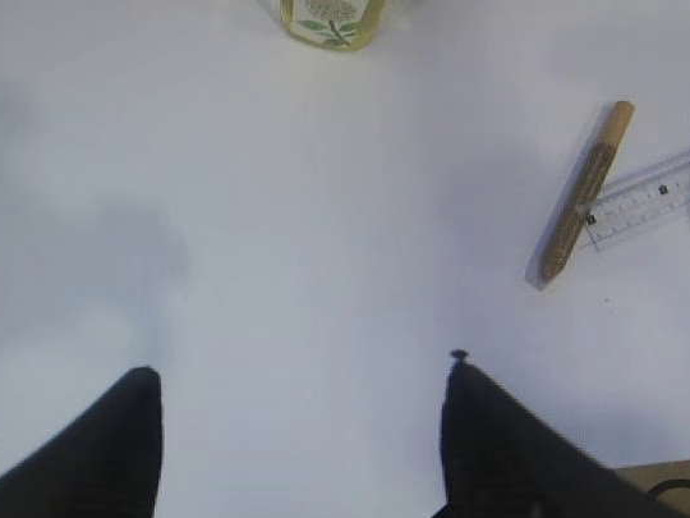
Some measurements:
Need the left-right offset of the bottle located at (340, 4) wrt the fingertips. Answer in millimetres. 23 to the right
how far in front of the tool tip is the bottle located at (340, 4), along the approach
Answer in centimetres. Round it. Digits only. 26
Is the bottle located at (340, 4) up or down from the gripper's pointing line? up
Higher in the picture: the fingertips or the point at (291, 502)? the fingertips
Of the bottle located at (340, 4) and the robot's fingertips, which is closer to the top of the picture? the bottle located at (340, 4)
